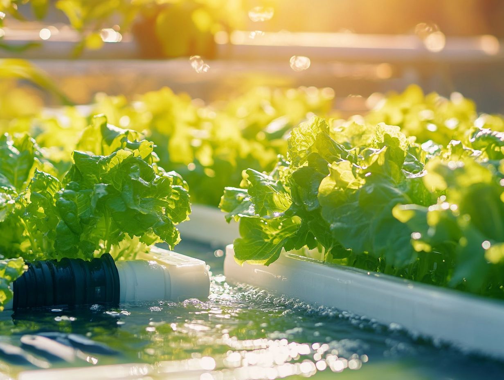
Using depth, how far is the black plastic fitting at (67, 283) from the point at (441, 325) (m)?
Answer:
approximately 0.4 meters
Is the point at (441, 325) or the point at (126, 295) the nearer one?
Answer:
the point at (441, 325)
Estimate the camera's range to the black plastic fitting. Give it in m.
Answer:
approximately 1.2 meters
